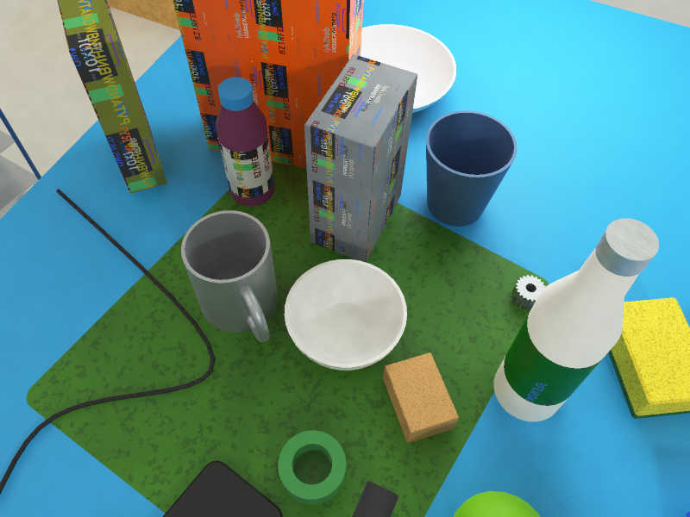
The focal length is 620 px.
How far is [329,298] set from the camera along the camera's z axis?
1.927ft

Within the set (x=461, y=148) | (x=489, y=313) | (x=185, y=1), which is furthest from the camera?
(x=461, y=148)

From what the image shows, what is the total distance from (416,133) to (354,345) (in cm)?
28.2

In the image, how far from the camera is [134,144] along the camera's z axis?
0.613m

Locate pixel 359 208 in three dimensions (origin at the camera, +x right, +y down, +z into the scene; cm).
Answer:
(1.3, -4.4, 55.3)

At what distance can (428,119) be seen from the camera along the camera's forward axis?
73.4cm

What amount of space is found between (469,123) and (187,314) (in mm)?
332

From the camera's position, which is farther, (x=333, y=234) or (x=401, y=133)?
(x=333, y=234)

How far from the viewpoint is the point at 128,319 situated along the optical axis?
582 millimetres

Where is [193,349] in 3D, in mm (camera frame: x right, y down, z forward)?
(-138, 83, 566)

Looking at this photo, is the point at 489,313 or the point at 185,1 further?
the point at 489,313

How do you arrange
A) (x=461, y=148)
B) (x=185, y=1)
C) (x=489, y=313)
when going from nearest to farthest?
(x=185, y=1), (x=489, y=313), (x=461, y=148)

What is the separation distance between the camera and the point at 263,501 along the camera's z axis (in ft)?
1.597

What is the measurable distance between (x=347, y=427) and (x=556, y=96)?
48.6cm

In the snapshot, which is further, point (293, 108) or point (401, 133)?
point (293, 108)

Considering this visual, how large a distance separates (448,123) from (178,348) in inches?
13.27

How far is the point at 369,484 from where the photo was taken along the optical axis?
38.6 cm

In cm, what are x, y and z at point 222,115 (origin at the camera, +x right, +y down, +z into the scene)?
(-11.3, -13.2, 57.0)

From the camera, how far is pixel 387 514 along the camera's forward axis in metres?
0.379

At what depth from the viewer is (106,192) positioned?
66.6cm

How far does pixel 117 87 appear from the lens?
55.5 cm

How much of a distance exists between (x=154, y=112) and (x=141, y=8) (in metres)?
1.791

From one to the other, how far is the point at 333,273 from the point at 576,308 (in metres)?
0.240
